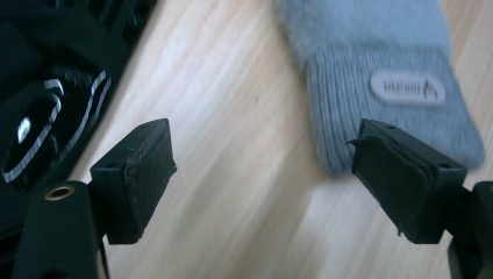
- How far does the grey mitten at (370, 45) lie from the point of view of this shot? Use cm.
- ~13.9 centimetres
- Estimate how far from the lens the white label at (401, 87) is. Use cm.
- ~12.5 centimetres
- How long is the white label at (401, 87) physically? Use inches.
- ~1.4 inches
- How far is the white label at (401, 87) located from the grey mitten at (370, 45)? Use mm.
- ~31 millimetres
